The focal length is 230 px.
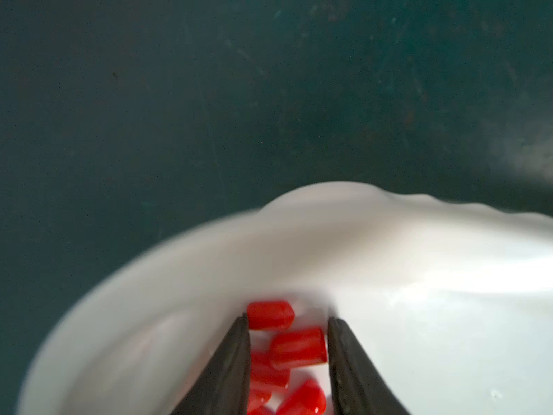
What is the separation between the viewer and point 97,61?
8.0cm

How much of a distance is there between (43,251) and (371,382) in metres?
0.14

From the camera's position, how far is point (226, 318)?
10.0 centimetres

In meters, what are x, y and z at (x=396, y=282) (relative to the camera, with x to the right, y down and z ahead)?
(0.044, 0.026, 0.083)

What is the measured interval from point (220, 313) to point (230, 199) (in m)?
0.05

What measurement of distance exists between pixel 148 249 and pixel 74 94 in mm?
58

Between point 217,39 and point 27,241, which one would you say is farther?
point 27,241

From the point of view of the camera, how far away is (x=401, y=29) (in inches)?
2.47

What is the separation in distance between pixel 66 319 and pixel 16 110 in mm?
87

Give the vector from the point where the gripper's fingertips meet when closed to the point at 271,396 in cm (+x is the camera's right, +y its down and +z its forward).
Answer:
(-0.8, 2.8, 0.6)

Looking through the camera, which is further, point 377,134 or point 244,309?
point 244,309

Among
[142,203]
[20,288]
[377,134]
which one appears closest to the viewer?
[377,134]

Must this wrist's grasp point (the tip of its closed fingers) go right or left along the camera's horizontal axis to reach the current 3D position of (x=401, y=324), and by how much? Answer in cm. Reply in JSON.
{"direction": "right", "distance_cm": 4.1}

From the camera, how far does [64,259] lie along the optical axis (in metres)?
0.11

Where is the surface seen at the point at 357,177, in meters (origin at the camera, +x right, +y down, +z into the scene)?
(0.028, -0.010, 0.076)

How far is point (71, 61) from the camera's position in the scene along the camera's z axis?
0.08 metres

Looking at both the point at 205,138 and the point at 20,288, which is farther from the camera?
the point at 20,288

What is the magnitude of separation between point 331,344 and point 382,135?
0.233ft

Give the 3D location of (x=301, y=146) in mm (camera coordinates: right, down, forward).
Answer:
(9, -19, 76)

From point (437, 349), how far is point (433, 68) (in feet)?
0.31

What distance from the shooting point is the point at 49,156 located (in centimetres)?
9.4

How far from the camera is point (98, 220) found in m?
0.10

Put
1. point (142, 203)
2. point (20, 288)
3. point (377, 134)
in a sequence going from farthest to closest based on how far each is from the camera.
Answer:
point (20, 288), point (142, 203), point (377, 134)

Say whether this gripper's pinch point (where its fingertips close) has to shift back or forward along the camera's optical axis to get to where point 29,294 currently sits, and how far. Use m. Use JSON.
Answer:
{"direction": "forward", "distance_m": 0.021}

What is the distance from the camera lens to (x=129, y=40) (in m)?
0.08

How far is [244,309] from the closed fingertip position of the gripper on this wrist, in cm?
2.2

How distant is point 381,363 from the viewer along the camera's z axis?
0.307 feet
